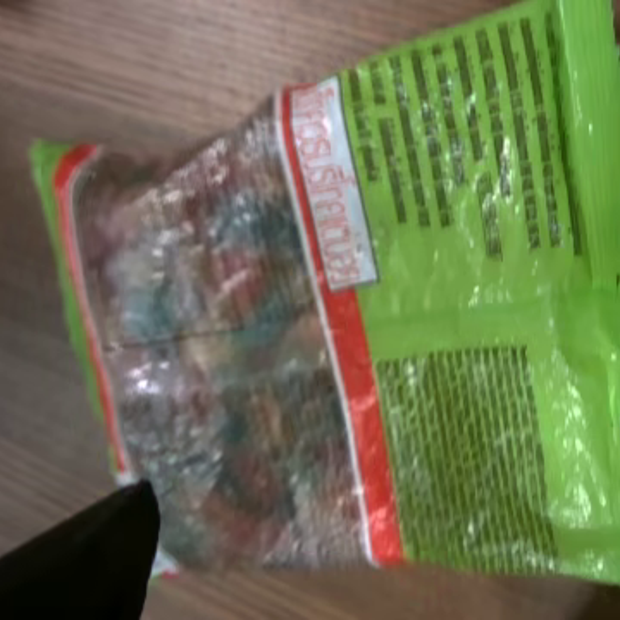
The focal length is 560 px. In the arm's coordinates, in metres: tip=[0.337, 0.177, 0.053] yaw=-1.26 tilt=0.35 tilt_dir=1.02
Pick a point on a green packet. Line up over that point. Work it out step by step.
Green packet: pixel (378, 338)
Spot straight below the gripper: (427, 439)
Offset right in the picture ~ -0.012 m
Offset up in the picture ~ 0.023 m
Picture right, in the arm's axes = (cos(yaw), sin(yaw)) = (cos(-1.26), sin(-1.26)) = (0.306, -0.952)
Picture up, in the arm's axes = (-sin(yaw), cos(yaw)) = (0.952, 0.306)
Move = offset right * picture right + offset up * picture up = -0.012 * (0.306, -0.952) + 0.023 * (0.952, 0.306) = (0.018, 0.018) m
Goal = tip + move = (0.337, 0.177) + (0.018, 0.018) = (0.355, 0.195) m
Distance to move = sqrt(0.018**2 + 0.018**2) = 0.025 m
Lined up before moving (within 0.02 m)? 0.025 >= 0.02, so no
